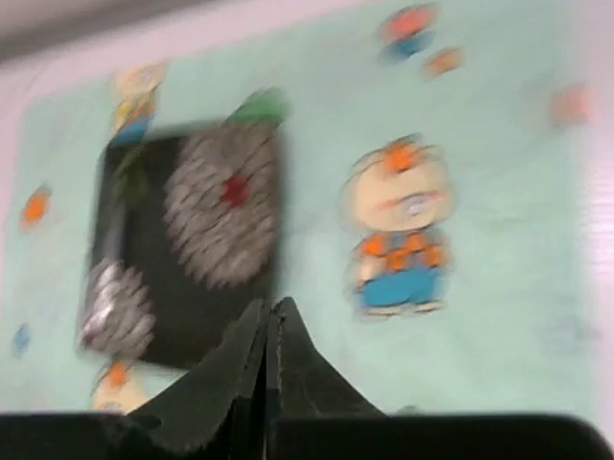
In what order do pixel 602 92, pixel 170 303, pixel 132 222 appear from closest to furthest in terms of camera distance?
1. pixel 602 92
2. pixel 170 303
3. pixel 132 222

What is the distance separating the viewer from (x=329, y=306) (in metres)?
0.40

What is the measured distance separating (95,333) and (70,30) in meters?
0.34

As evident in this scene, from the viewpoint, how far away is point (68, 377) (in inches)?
20.61

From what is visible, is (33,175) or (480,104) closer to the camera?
(480,104)

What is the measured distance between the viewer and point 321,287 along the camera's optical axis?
0.41m

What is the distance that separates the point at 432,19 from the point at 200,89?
20.8cm

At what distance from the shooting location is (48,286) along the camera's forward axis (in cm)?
56.2

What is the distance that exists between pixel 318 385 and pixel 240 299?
34.7cm

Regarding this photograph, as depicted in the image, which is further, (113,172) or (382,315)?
(113,172)

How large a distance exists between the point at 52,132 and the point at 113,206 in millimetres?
148

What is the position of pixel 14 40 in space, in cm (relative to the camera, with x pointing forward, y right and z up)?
(66.2, -33.7, 21.7)

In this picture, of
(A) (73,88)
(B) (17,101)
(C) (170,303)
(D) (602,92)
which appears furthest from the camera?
(B) (17,101)

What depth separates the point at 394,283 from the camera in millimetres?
384

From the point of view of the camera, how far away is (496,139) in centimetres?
37.0

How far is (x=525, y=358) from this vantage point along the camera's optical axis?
33.6cm

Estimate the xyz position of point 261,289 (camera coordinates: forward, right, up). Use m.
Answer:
(0.423, -0.033, -0.043)

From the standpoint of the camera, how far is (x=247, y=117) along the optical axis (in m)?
0.48

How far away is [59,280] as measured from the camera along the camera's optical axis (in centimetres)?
55.5

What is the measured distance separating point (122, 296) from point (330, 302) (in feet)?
0.65

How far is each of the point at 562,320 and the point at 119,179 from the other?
38.5 cm

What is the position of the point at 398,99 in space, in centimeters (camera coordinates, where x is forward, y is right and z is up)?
(41.0, 6.4, 9.1)

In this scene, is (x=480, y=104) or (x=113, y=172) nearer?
(x=480, y=104)
